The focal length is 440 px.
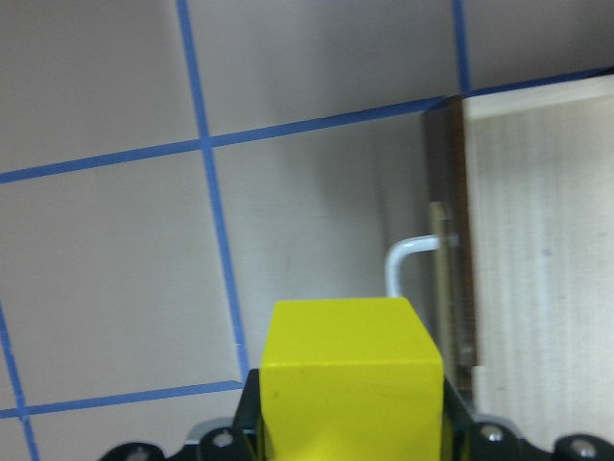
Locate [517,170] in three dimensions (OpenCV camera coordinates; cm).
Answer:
(15.2, -4.5, 32.5)

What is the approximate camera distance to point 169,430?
462mm

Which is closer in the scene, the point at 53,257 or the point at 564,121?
the point at 564,121

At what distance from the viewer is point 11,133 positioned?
42.6 cm

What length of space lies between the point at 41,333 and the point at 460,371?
1.332ft

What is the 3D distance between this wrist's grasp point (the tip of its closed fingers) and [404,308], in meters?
0.037

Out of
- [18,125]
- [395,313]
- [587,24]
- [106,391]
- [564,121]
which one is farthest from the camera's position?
[106,391]

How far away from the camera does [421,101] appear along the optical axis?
0.407 metres

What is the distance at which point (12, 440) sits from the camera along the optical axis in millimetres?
472

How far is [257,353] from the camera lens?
0.446 m

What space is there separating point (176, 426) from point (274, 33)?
40.1cm

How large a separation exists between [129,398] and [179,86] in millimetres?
317

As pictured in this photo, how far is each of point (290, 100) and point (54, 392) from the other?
15.12 inches

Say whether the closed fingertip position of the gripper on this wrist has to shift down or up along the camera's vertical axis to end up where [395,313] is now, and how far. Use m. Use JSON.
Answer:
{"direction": "up", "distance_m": 0.029}

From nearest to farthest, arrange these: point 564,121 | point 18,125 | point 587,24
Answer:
point 564,121 → point 587,24 → point 18,125

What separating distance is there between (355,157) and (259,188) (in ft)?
0.313

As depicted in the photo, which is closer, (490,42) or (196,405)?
(490,42)

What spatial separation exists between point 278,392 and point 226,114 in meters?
0.334

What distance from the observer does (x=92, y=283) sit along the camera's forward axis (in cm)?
44.3

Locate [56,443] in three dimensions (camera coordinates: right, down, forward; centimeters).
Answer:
(-26.9, 22.4, 47.0)

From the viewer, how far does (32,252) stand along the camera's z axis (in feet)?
1.447

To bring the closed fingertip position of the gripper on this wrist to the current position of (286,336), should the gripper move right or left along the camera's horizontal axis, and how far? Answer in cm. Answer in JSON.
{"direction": "left", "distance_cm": 2.0}

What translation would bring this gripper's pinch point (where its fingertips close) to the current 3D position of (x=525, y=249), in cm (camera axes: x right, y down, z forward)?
(15.1, -4.5, 17.6)

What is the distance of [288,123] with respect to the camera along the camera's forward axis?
0.414m

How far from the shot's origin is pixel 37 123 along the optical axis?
424 millimetres

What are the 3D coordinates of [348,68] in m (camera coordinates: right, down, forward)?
(0.036, -0.149, 0.406)

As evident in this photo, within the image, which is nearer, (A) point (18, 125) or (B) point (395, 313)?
(B) point (395, 313)
